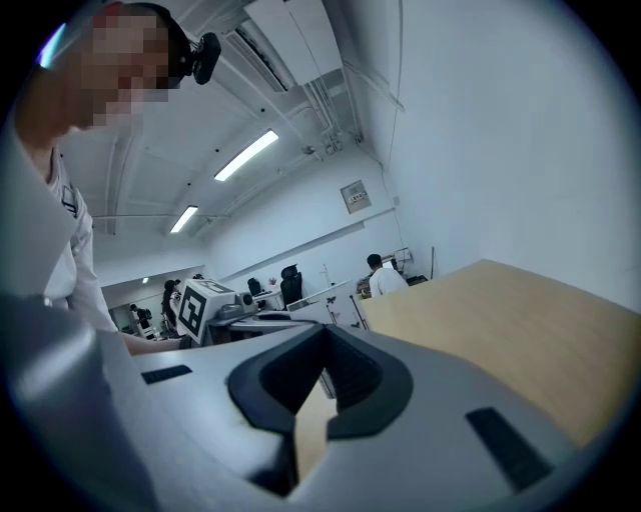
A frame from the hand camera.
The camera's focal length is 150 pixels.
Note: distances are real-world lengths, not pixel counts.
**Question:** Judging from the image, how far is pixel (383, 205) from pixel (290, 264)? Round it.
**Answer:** Approximately 2.32 meters.

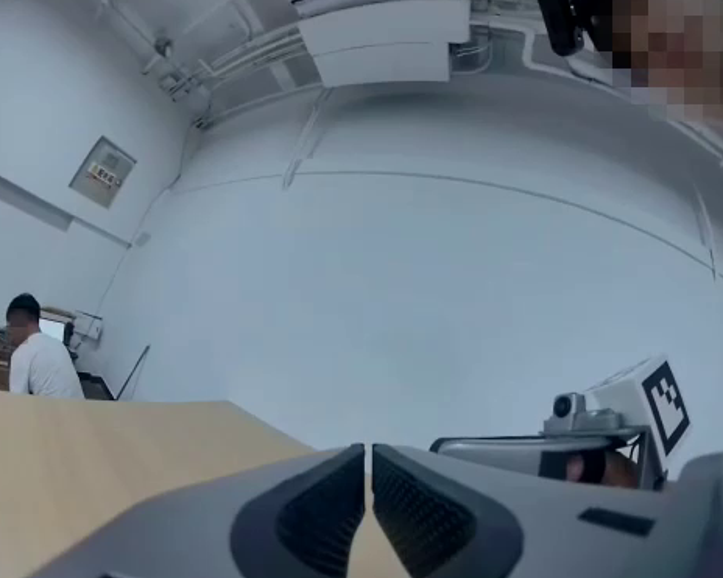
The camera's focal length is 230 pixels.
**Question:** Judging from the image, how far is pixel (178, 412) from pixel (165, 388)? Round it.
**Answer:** Approximately 0.76 meters.

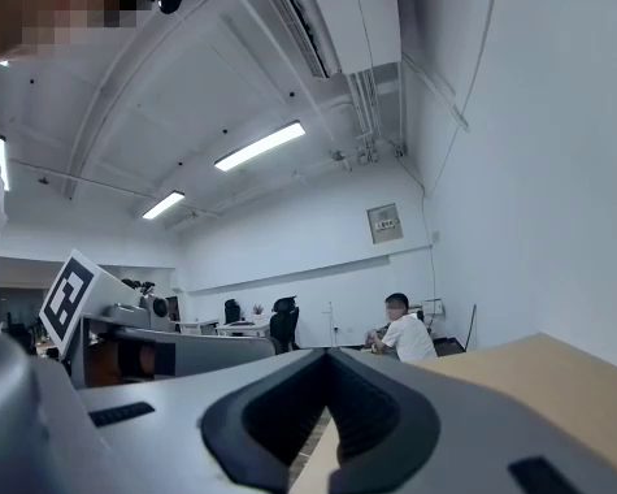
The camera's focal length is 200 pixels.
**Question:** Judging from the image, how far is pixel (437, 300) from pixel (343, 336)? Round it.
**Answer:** Approximately 1.53 meters.

